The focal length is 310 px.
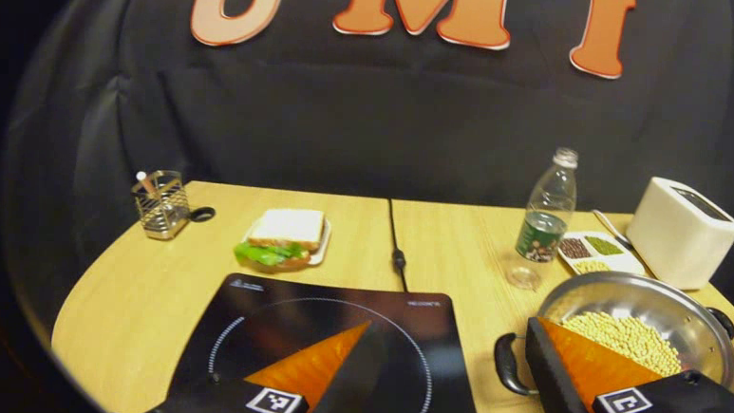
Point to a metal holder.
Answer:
(160, 205)

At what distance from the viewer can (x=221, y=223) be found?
56.6 centimetres

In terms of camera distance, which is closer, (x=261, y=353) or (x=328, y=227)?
(x=261, y=353)

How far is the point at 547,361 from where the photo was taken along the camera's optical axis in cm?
8.8

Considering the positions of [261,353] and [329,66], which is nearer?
[261,353]

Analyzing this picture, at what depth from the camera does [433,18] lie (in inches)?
17.82

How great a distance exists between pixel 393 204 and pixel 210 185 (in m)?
0.485

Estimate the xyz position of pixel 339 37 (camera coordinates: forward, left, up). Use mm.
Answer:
(507, 76, 364)

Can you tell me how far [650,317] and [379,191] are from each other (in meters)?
0.612

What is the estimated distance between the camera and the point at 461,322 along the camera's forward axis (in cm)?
34.8

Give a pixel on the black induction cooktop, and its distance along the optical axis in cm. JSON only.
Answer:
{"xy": [258, 311], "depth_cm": 31.2}

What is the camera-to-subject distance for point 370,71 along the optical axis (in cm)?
53.9

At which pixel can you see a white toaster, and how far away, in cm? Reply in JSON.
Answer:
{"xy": [681, 231], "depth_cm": 29.7}

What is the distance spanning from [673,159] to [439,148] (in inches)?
24.73

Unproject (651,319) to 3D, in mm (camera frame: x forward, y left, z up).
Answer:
(241, -356, -185)

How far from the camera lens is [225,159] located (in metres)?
0.731

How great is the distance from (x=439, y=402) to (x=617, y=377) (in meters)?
0.193

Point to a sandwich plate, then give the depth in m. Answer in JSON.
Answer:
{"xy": [283, 238], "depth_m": 0.458}

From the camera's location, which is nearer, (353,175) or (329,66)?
(329,66)

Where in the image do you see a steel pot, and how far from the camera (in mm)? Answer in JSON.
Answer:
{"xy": [600, 297], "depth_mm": 286}

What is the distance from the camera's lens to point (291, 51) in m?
0.537

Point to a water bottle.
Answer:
(550,213)

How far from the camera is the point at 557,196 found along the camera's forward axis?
1.066 ft
